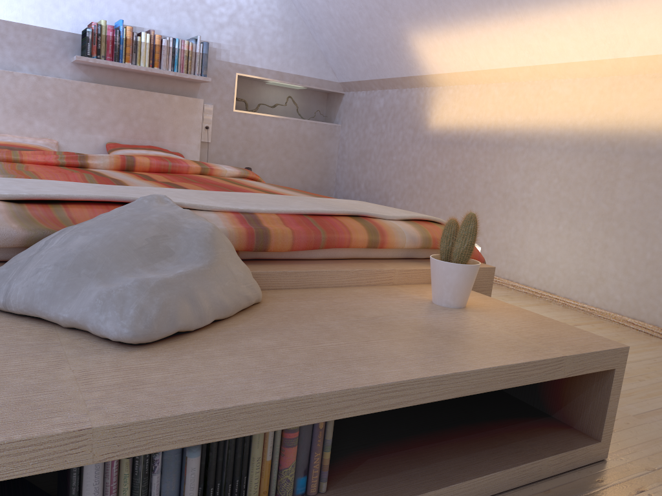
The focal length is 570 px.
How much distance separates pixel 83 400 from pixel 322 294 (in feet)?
2.77

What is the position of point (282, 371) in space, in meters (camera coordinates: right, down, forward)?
(-0.09, 0.22, 1.02)

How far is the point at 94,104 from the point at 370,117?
211cm

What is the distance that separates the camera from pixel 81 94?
12.8 feet

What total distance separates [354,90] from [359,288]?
3.52 meters

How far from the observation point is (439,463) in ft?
4.12

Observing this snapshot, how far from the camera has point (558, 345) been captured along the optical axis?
1.36 metres

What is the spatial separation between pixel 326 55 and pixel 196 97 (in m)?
1.19

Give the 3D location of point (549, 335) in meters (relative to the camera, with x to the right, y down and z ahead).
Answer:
(0.55, 0.22, 1.44)

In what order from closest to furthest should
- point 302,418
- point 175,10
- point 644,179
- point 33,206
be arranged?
point 302,418 < point 33,206 < point 644,179 < point 175,10

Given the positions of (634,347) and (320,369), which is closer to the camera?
(320,369)

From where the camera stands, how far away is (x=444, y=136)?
3994mm

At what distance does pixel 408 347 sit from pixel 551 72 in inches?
101

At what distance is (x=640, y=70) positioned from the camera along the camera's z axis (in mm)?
2799

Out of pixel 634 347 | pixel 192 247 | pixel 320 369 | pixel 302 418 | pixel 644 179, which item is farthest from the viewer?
pixel 644 179

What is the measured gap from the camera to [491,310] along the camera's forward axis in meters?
1.63

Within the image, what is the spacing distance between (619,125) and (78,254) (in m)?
2.70

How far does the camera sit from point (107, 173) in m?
2.68

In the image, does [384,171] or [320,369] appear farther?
[384,171]

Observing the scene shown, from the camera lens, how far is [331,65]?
4.91 m

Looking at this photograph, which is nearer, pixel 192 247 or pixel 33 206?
pixel 192 247

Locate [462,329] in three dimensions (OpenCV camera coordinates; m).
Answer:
(0.33, 0.20, 1.42)

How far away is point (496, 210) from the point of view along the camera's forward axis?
3590 mm
